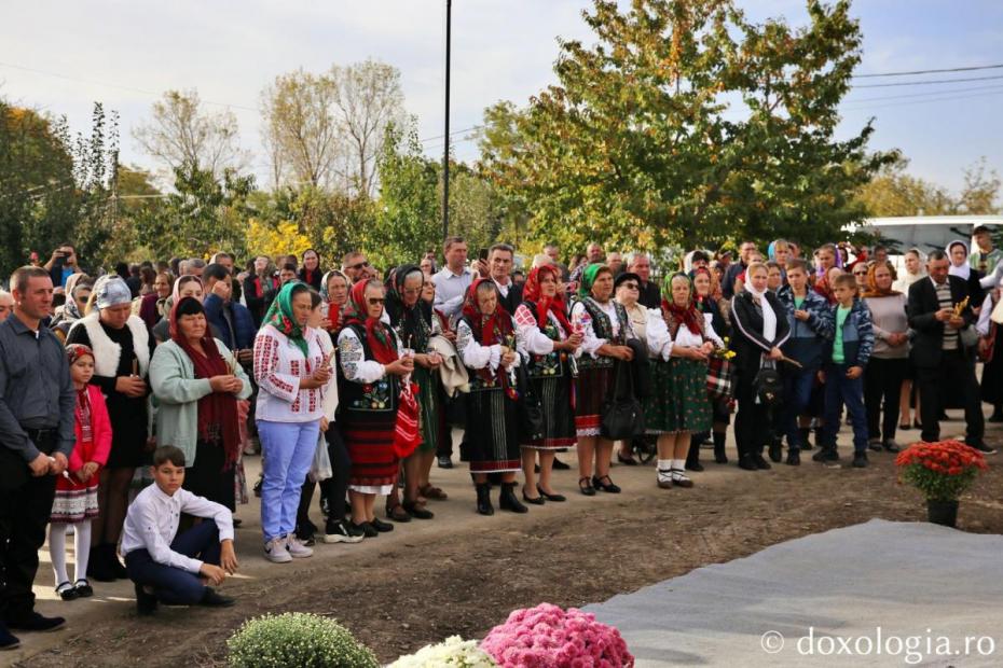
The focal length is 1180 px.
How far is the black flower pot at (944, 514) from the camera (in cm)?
953.1
